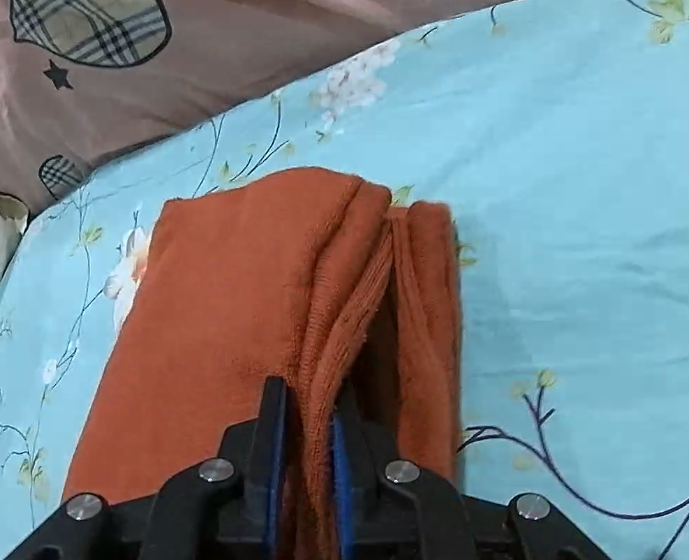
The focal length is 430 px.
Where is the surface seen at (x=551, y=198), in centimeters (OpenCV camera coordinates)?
(9.2, -3.5, 17.2)

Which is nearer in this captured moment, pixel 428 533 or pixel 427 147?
pixel 428 533

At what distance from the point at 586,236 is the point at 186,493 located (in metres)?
0.165

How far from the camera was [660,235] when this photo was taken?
13.6cm

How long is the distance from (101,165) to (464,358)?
510 mm

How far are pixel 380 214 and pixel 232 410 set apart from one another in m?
0.093

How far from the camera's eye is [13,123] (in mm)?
417

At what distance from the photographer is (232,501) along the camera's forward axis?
0.074m

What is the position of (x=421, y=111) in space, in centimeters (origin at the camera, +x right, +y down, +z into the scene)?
(4.9, -10.2, 24.5)

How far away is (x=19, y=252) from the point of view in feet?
1.881

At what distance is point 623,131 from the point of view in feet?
0.531

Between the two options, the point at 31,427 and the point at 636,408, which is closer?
the point at 636,408

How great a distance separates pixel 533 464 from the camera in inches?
5.18

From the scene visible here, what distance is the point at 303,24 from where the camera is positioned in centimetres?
29.1

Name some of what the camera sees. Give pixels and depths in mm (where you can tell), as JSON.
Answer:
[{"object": "light blue floral bedsheet", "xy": [623, 208], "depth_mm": 150}, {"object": "garment", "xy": [224, 320]}]

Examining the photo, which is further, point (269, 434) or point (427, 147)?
point (427, 147)

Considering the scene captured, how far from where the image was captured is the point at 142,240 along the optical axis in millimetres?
364

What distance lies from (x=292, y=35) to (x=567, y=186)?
0.245 metres
